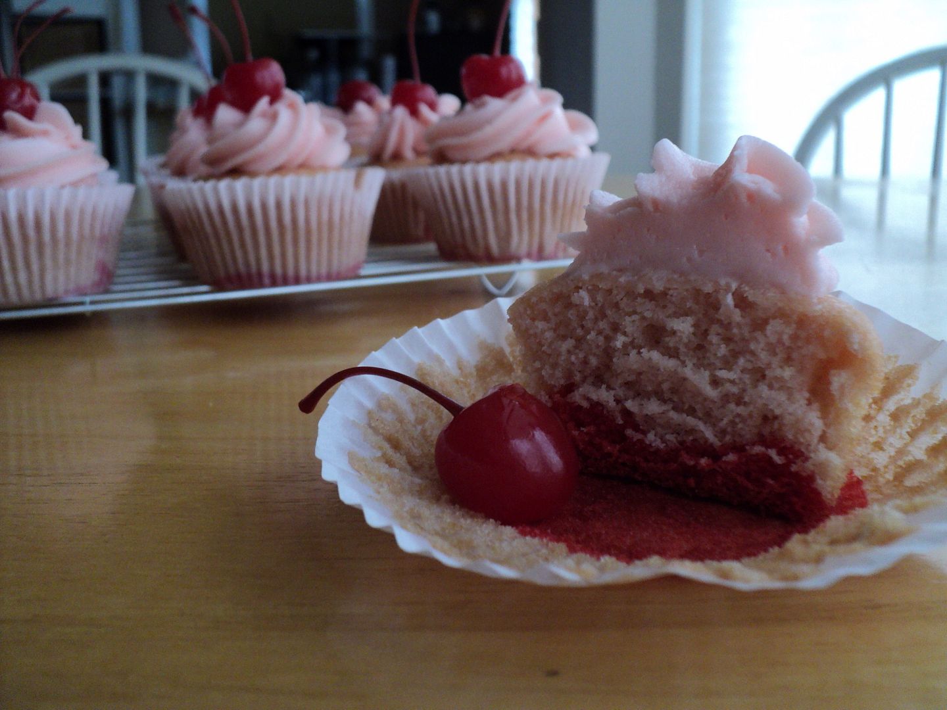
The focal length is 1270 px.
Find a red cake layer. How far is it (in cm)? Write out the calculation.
Location: (669, 524)
Edge pixels: (519, 527), (865, 505)
Span in the image = sqrt((865 - 519)^2 + (527 - 505)^2) = 347 px
True span: about 5.1 cm
Distance from the camera = focal length * true span / span in the image = 1270 * 5.1 / 347 = 18.7 cm
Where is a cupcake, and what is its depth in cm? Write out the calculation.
Location: (708, 338)
Edge pixels: (637, 179), (811, 520)
Span in the image = sqrt((811 - 637)^2 + (520 - 179)^2) = 383 px
True span: about 5.9 cm
Distance from the camera = focal length * true span / span in the image = 1270 * 5.9 / 383 = 19.6 cm
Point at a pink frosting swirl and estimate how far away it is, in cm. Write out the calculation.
Location: (715, 223)
Edge pixels: (565, 236), (840, 223)
Span in the image = sqrt((840 - 565)^2 + (236 - 223)^2) = 275 px
True span: about 4.1 cm
Distance from the camera = focal length * true span / span in the image = 1270 * 4.1 / 275 = 18.9 cm
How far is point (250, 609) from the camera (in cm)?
16.8
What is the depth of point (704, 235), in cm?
19.2
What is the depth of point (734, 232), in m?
0.190
